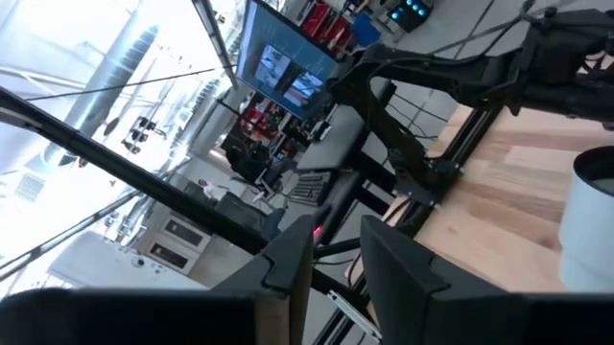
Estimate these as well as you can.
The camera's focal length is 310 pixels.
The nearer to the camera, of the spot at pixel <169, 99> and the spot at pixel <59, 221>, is the spot at pixel <59, 221>.
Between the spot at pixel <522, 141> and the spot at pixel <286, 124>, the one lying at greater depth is the spot at pixel <286, 124>.
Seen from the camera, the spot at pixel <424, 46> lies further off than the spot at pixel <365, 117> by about 3.42 meters.
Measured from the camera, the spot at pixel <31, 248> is 3.24 meters away.
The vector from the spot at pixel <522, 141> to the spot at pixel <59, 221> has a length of 4.48 meters.
